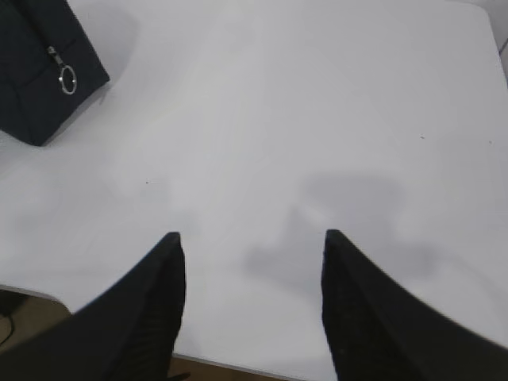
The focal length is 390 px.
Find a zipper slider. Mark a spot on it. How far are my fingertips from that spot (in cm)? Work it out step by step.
Where the fingertips would meet: at (252, 258), depth ≈ 12.1 cm
Zipper slider: at (64, 67), depth ≈ 40.4 cm
Forward = object depth − fingertip depth = 40.4 − 12.1 = 28.3 cm
Right of the fingertips ≈ -19.5 cm
Down from the fingertips ≈ -13.7 cm
Total distance = √(forward² + right² + down²) = √(28.3² + (-19.5)² + (-13.7)²) = 37.0 cm
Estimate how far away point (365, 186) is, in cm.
39.4
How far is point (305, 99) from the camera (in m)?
0.468
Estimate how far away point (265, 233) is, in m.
0.360
